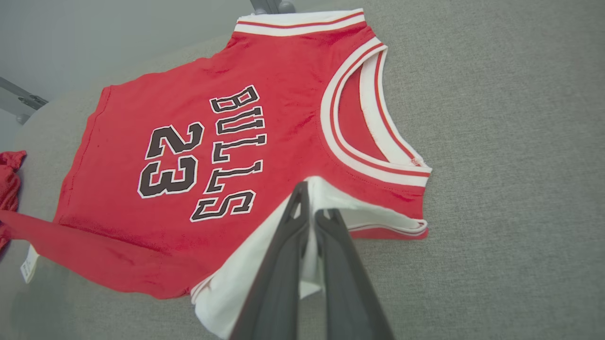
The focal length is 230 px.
[request] Of the two, the spot at pixel (341,25) and the spot at pixel (540,200), which one is farther back?
[reply] spot at pixel (341,25)
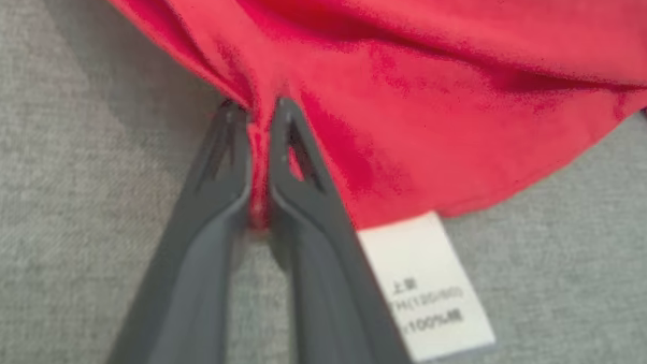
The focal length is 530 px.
[request] Of the two, the spot at pixel (634,215) and the spot at pixel (391,127), which one is farther back?
[reply] spot at pixel (634,215)
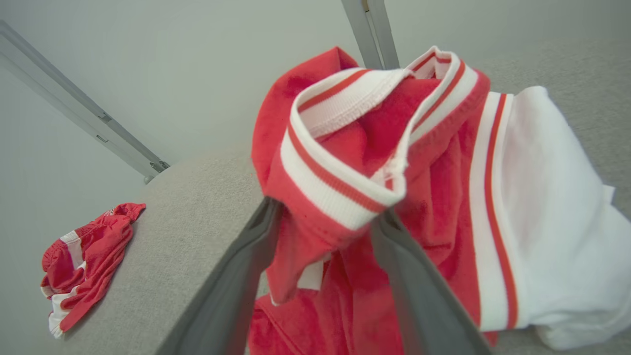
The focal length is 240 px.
[request] Of the two, the spot at pixel (179,143) and the spot at pixel (385,27), which one is farther back?
[reply] spot at pixel (179,143)
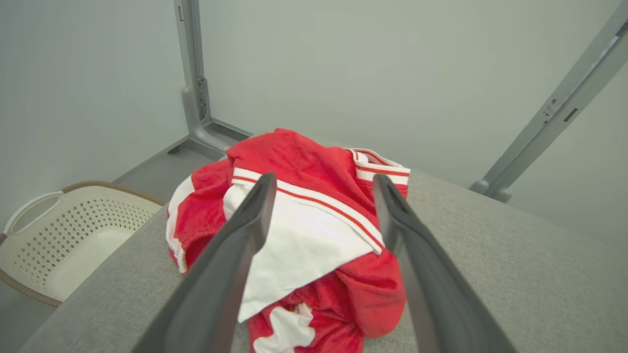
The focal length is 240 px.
[request] Of the two, the spot at pixel (386,189) and the spot at pixel (159,293), which one is farther back?
[reply] spot at pixel (159,293)
